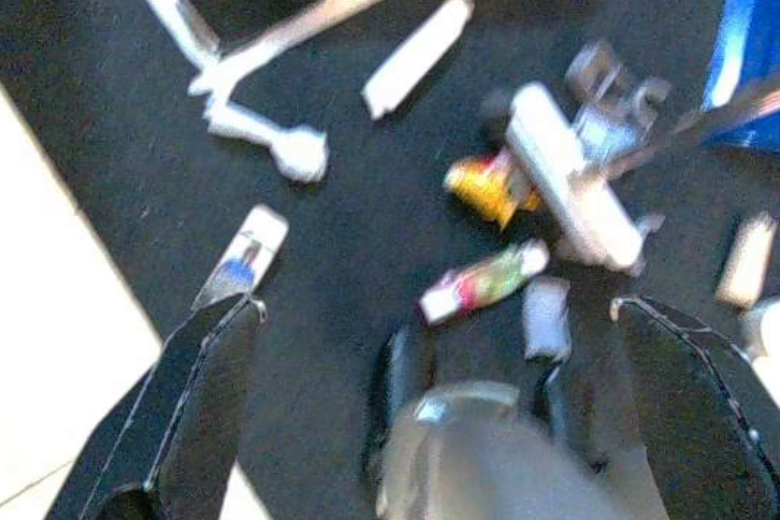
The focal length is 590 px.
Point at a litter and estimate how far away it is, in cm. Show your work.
Location: (422, 49)
Endpoints: (404, 42), (432, 67)
Apparent span = √((432 − 404)² + (67 − 42)²) = 38 px
Real span ≈ 4.3 cm
Distance = focal length × real span / apparent span = 590 × 4.3 / 38 = 66.8 cm
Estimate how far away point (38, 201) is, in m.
0.64
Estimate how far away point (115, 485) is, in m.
0.07
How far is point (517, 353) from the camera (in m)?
0.70
